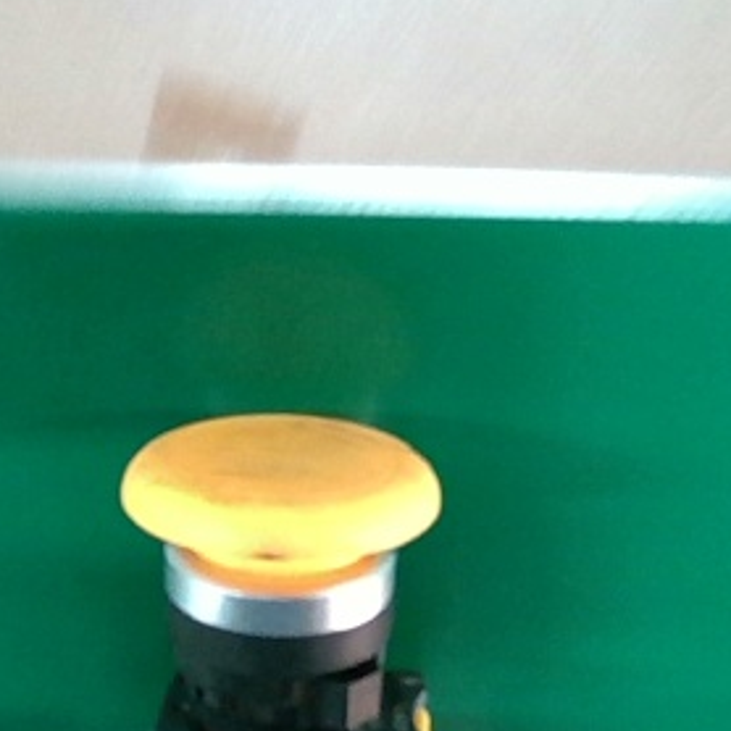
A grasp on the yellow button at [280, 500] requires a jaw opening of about 4 cm.
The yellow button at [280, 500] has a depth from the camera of 12 cm.
